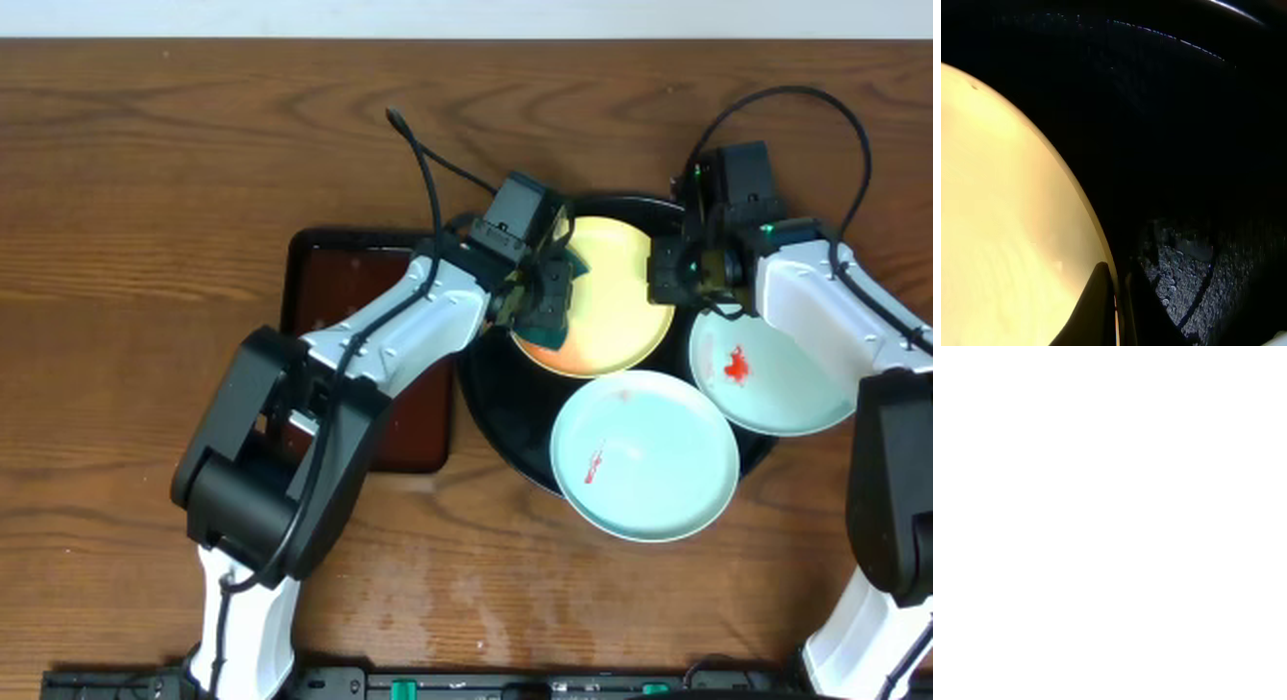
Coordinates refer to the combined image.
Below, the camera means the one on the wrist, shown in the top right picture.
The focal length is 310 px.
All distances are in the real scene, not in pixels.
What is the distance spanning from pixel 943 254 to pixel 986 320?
0.034 m

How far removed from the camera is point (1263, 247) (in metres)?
0.117

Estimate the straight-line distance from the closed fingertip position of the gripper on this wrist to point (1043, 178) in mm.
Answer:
47

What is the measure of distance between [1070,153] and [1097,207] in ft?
0.080

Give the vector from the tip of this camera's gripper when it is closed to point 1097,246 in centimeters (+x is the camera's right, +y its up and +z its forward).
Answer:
(-0.5, 0.8, 1.6)

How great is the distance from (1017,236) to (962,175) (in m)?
0.036

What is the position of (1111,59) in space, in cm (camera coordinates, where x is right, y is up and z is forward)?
(-0.1, 4.4, 12.1)

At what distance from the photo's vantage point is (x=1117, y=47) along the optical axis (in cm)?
12.0

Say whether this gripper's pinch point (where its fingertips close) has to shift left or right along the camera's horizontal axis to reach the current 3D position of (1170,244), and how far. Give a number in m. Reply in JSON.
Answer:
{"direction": "right", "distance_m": 0.024}

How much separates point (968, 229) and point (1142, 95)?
0.298ft

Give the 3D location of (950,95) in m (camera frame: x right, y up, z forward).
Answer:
(-0.067, 0.032, 0.126)

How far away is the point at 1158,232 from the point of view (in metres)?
0.123

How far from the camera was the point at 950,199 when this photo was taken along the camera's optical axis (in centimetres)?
13.2

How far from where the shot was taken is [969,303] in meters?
0.131

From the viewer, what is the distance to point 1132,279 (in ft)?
0.254

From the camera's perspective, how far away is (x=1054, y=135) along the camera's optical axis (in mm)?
127

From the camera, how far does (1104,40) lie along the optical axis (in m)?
0.121

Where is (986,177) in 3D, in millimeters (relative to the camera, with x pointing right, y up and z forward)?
(-52, -2, 126)

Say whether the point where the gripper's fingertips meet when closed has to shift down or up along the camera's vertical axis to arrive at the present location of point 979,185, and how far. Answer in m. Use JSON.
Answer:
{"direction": "up", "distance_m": 0.030}

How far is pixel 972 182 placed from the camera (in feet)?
0.422

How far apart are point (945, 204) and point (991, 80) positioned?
2.24 inches
